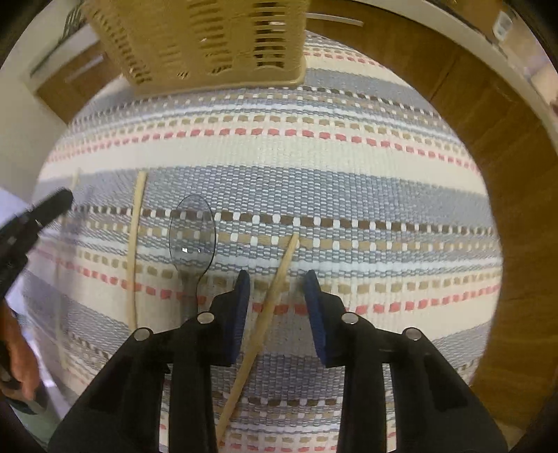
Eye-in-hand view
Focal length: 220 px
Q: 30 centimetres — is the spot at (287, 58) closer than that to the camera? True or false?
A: True.
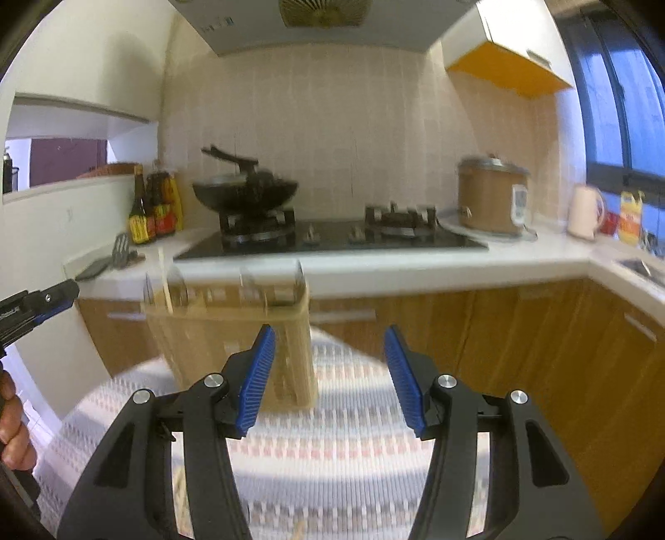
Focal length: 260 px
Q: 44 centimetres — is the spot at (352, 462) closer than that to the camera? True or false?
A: True.
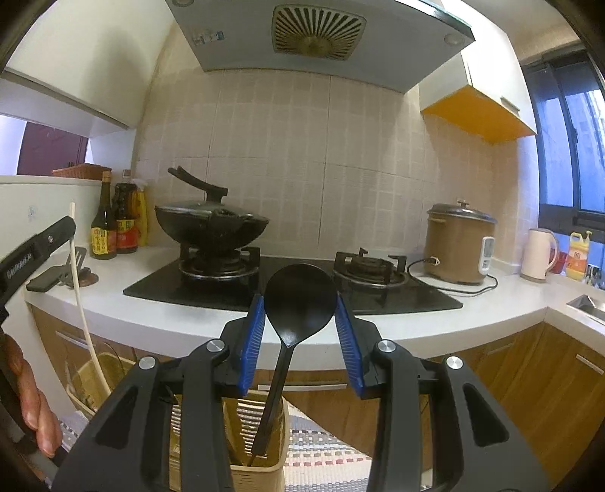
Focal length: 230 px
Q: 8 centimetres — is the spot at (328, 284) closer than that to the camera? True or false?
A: False.
